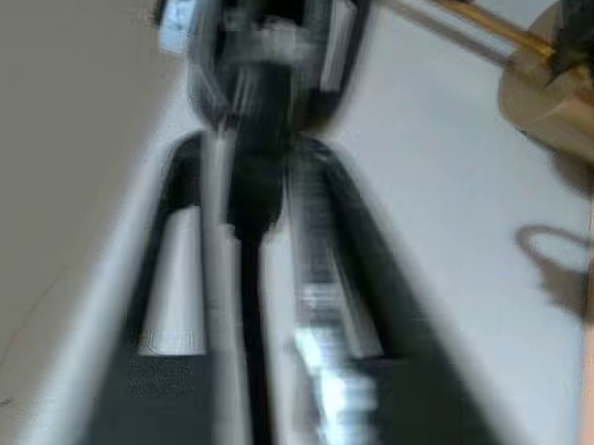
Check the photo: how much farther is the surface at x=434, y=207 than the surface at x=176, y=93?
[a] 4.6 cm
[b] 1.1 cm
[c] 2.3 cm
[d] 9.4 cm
d
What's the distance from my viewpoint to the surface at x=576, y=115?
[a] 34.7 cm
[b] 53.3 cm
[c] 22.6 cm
b
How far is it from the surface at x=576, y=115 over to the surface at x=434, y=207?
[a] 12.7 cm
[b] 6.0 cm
a
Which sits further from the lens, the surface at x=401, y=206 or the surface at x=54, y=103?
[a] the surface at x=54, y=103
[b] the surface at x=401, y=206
b
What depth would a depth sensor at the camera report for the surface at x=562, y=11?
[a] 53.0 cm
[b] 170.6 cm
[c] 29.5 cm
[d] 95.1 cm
a
